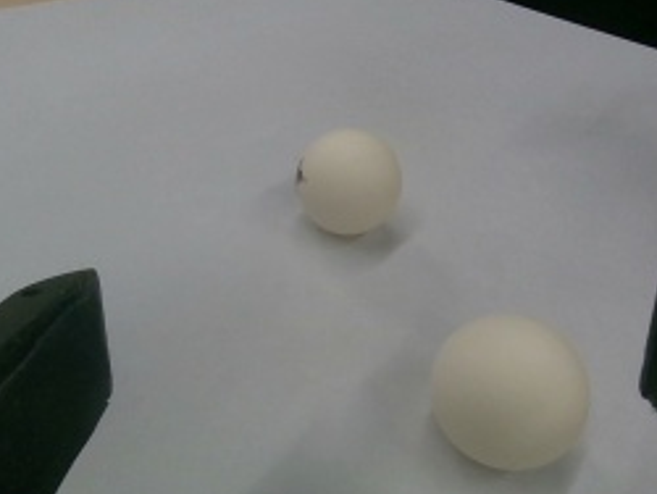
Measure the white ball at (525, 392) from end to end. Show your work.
Real size: about 3.8 cm
Opposite edges: (432, 392), (587, 392)
Size in pixels = 587 - 432 = 155 px
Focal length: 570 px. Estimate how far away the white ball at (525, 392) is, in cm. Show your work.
Distance from the camera = focal length * real size / size in pixels = 570 * 3.8 / 155 = 14.0 cm
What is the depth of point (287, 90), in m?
0.316
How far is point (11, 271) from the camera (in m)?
0.193
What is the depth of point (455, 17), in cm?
43.6
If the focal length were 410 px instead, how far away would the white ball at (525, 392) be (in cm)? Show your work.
Distance from the camera = focal length * real size / size in pixels = 410 * 3.8 / 155 = 10.1 cm
